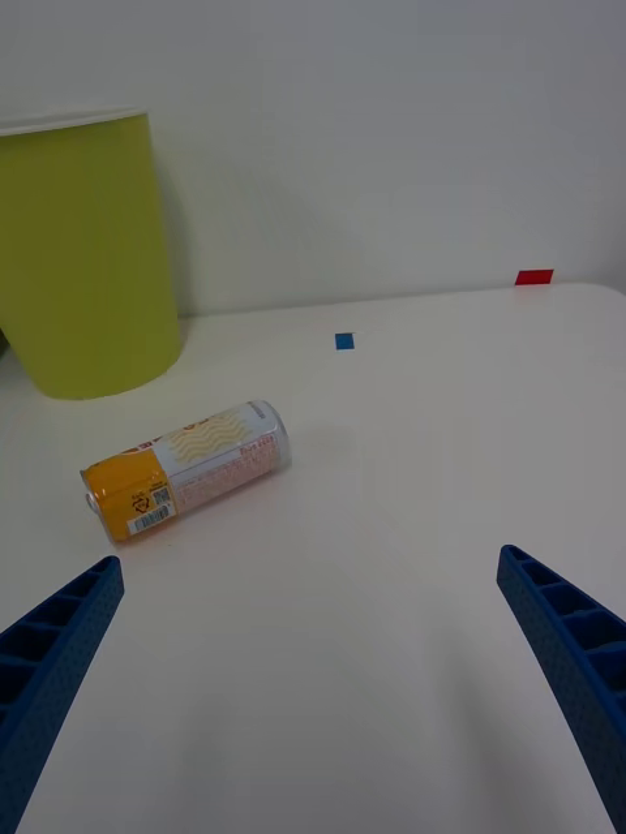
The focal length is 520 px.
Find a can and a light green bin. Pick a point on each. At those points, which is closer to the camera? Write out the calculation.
Can: pixel (184, 468), depth ≈ 32.7 cm
Light green bin: pixel (89, 256), depth ≈ 41.1 cm
Depths: 32.7 < 41.1
Closer: can
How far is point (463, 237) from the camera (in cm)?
60.0
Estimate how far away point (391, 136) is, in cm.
53.1
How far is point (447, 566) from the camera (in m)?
0.302
